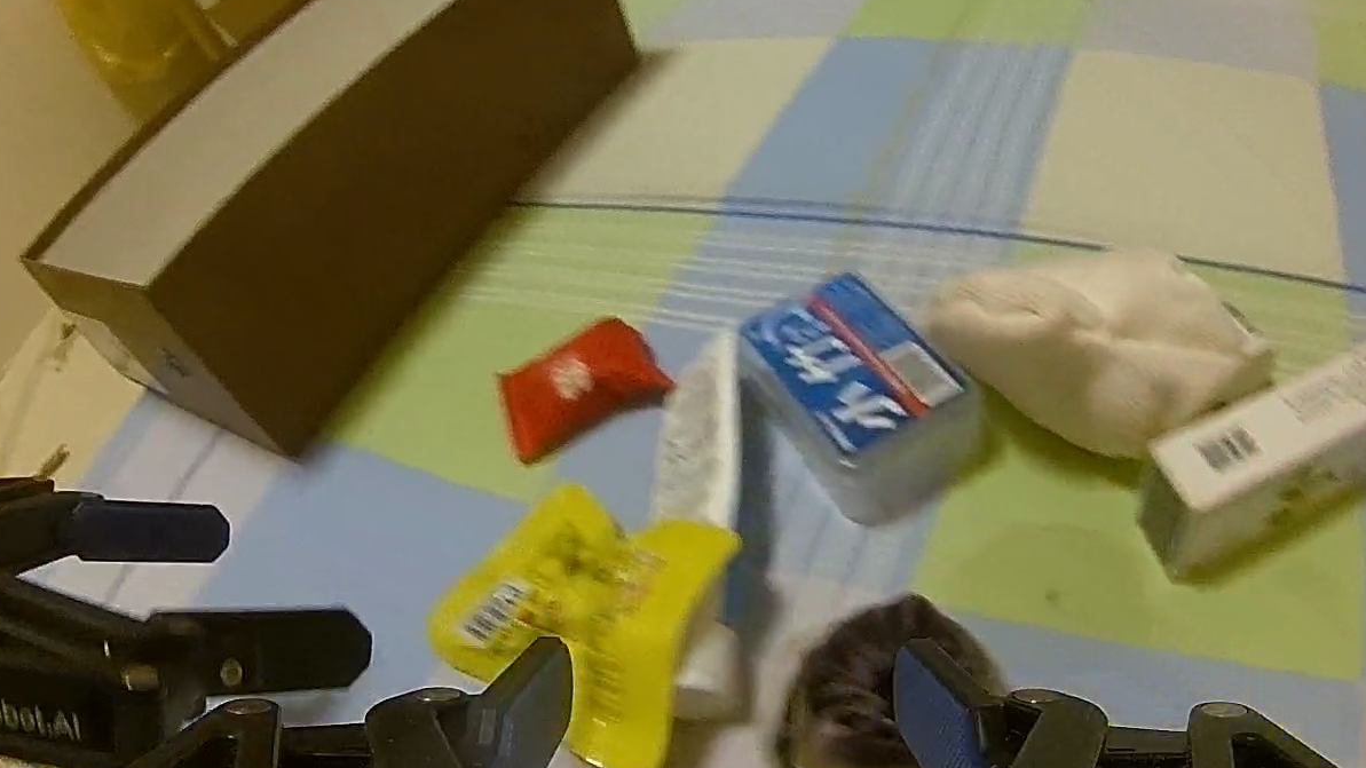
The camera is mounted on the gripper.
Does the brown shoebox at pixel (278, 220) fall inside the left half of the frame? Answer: Yes.
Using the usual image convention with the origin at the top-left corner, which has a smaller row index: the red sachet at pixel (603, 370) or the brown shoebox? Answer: The brown shoebox.
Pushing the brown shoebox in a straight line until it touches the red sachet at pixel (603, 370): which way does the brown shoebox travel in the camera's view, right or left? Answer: Right.
